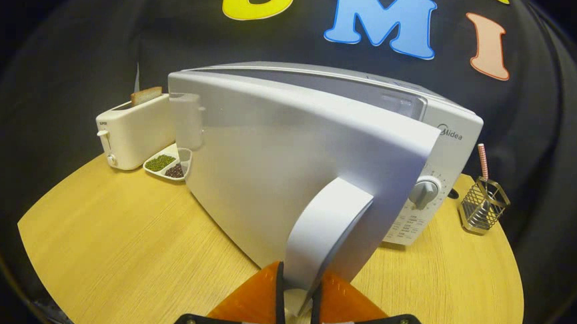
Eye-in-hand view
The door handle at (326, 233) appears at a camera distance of 0.090 metres.
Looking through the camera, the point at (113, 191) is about 0.371 metres away.
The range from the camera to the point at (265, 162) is 0.148 metres.
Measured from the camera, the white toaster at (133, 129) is 0.426 metres away.
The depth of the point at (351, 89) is 0.216 metres.
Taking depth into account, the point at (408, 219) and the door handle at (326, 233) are 0.227 metres apart.
